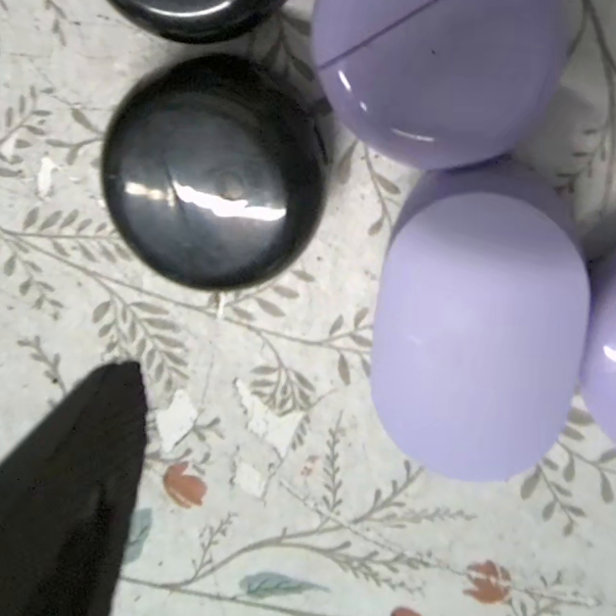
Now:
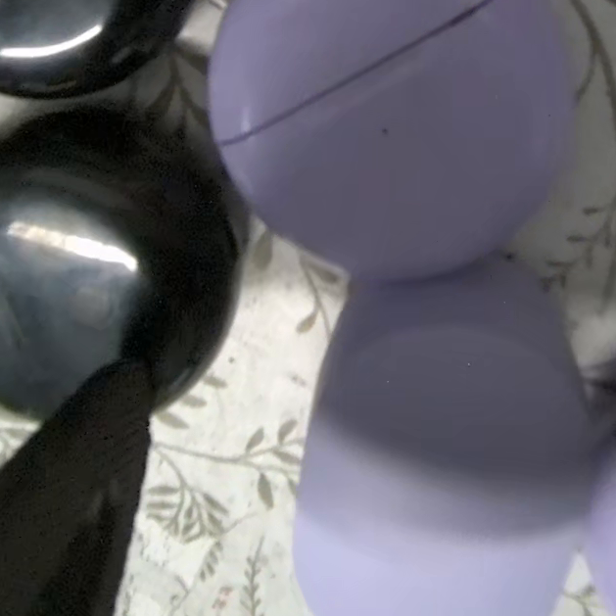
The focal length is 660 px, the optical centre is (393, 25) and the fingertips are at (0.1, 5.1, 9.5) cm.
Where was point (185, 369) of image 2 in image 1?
[287, 253]
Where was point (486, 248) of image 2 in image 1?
[510, 140]
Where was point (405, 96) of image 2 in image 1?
[446, 28]
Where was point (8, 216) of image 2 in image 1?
[172, 124]
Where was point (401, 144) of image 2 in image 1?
[443, 62]
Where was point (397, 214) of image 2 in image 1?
[442, 114]
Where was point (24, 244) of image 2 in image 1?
[182, 143]
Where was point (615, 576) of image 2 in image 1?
[605, 410]
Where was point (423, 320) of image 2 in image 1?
[466, 189]
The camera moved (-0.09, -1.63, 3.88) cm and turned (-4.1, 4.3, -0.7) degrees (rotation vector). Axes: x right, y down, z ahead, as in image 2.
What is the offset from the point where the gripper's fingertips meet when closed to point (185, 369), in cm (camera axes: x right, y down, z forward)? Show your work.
Same point in image 1: (287, 253)
Lens distortion: small
Corrected for the turn = (287, 253) rotated by (4.1, -4.3, 0.7) degrees = (236, 203)
Shift in y = 203 − 369 = -166 px
Pixels from centre = 203 − 25 = 178 px
Depth = (focal length × move down − pixels from centre × move ahead) / shift = (660 × (-1.63) − 178 × 3.88) / (-166) = (-1075.8 − 690.64) / (-166) = -1766.44 / (-166) = 10.6 cm
Right of the camera ≈ -3.4 cm
Down from the camera ≈ 5.2 cm
From the fingertips = (right, down, depth) − fingertips = (-3.4, 5.2, 10.6) − (0.1, 5.1, 9.5) = (-3.5, 0.1, 1.1) cm
Between the fingers? maybe
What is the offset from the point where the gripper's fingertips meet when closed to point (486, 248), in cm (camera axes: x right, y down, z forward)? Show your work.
Same point in image 1: (510, 140)
Lens distortion: small
Corrected for the turn = (510, 140) rotated by (4.1, -4.3, 0.7) degrees = (457, 92)
Shift in y = 92 − 248 = -156 px
Pixels from centre = 92 − 25 = 67 px
Depth = (focal length × move down − pixels from centre × move ahead) / shift = (660 × (-1.63) − 67 × 3.88) / (-156) = (-1075.8 − 259.96) / (-156) = -1335.76 / (-156) = 8.6 cm
Right of the camera ≈ 1.2 cm
Down from the camera ≈ 2.7 cm
From the fingertips = (right, down, depth) − fingertips = (1.2, 2.7, 8.6) − (0.1, 5.1, 9.5) = (1.1, -2.4, -0.9) cm
Between the fingers? no
